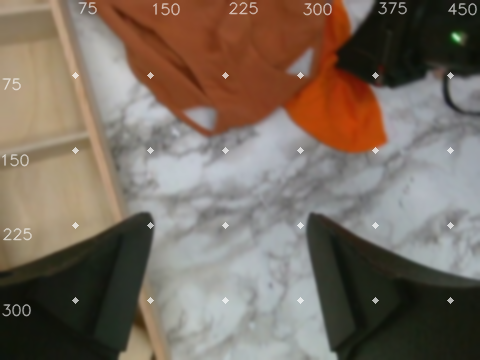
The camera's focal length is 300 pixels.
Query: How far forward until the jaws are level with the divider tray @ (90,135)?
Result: The forward offset of the divider tray @ (90,135) from the gripper's fingertips along the gripper's axis is 10.5 cm.
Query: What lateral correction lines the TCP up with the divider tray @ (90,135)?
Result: To line the gripper up with the divider tray @ (90,135), it needs to move 12.0 cm left.
